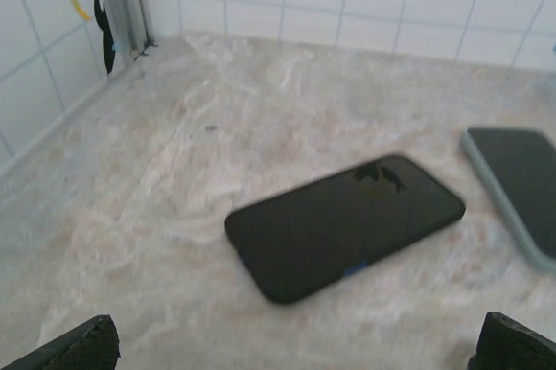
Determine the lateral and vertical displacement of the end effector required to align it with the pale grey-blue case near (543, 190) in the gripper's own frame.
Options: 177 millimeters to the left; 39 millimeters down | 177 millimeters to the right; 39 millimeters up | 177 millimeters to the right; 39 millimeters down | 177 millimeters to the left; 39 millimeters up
177 millimeters to the right; 39 millimeters down
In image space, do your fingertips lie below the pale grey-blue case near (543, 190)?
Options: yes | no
yes
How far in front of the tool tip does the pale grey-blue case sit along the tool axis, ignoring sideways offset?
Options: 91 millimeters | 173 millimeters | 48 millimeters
173 millimeters
